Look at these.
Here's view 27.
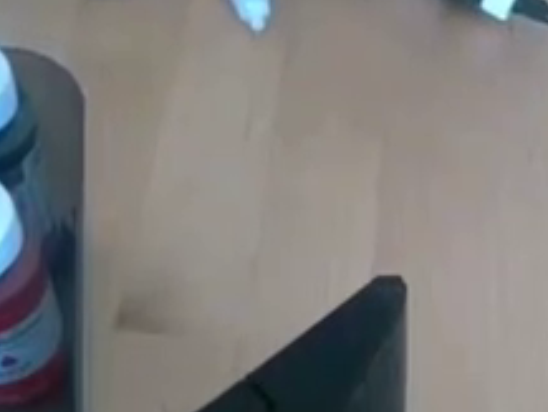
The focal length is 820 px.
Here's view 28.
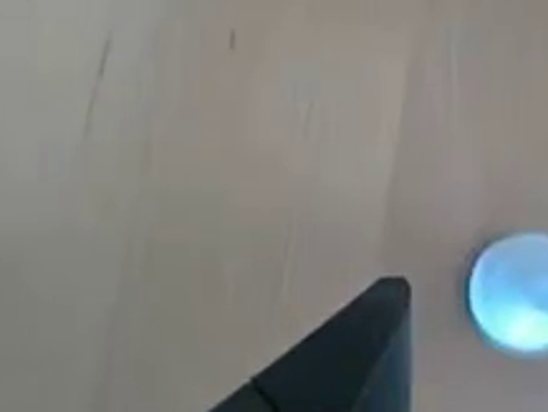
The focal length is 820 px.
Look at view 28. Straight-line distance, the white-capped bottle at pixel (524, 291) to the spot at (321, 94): 5.2 centimetres.
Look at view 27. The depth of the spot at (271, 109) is 37.2 centimetres.
